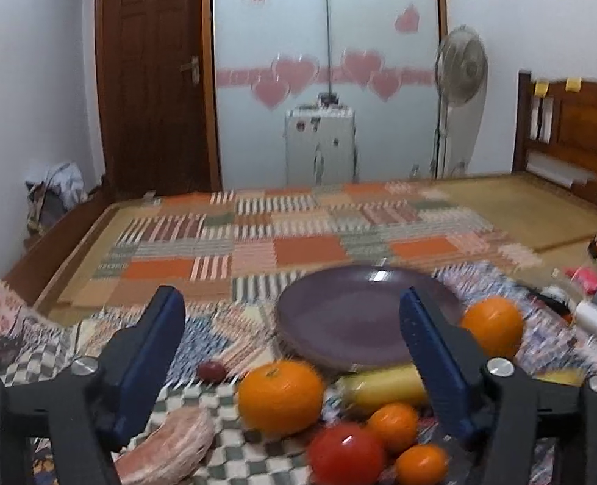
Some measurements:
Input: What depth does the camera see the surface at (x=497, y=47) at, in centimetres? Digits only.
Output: 161.9
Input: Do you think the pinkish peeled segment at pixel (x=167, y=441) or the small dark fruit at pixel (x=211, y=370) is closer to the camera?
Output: pinkish peeled segment
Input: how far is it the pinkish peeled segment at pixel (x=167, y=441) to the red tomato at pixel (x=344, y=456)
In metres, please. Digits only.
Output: 0.121
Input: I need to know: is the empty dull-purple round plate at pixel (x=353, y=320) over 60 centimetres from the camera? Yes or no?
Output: No.
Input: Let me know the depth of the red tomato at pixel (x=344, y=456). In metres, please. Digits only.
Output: 0.197
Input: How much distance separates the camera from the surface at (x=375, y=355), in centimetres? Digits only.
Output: 32.6
